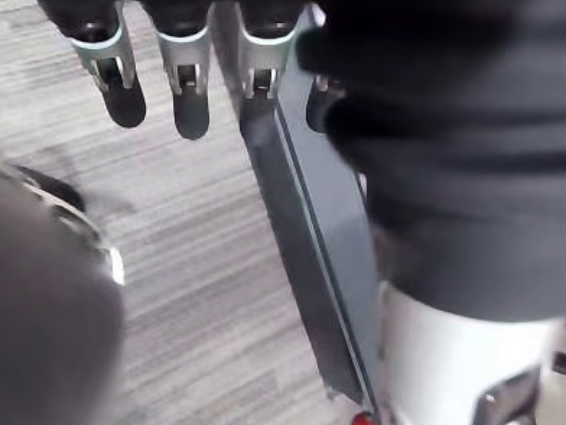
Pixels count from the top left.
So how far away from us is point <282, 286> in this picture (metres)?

Estimated at 0.692 metres.

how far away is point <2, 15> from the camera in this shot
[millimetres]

Looks like 534 millimetres.

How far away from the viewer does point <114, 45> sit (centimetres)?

It's roughly 12.9 centimetres from the lens.

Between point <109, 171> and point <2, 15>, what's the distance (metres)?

That's roughly 0.227 metres.

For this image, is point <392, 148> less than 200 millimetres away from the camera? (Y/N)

Y

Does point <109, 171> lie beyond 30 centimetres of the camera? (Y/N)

Y

